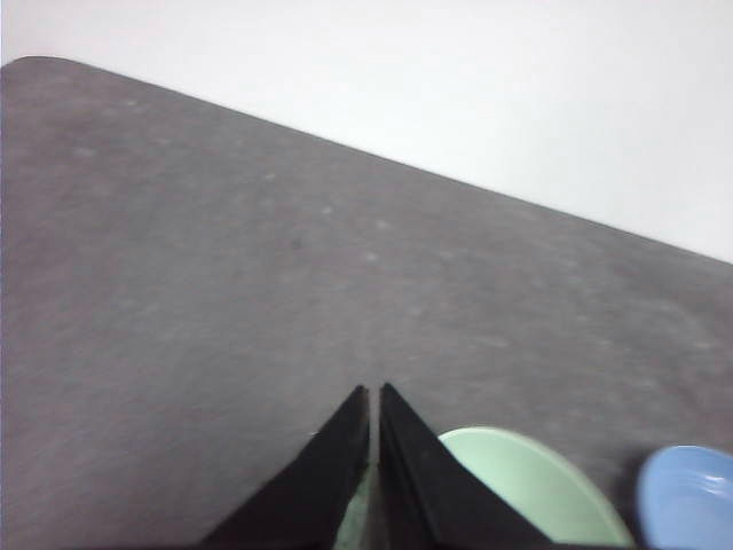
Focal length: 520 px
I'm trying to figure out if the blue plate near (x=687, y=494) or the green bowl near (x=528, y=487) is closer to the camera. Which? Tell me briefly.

That's the green bowl.

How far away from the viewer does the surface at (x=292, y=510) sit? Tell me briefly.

The surface at (x=292, y=510) sits about 7.3 cm away.

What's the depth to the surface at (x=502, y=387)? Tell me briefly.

It's 43.7 cm away.

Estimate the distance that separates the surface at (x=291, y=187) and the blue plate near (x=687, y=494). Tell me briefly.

Roughly 46.9 cm in a straight line.

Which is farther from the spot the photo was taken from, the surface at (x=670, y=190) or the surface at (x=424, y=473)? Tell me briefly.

Probably the surface at (x=670, y=190).

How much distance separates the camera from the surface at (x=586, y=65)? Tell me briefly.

69.3 cm, roughly.

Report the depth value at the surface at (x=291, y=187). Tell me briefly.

The depth is 58.7 cm.

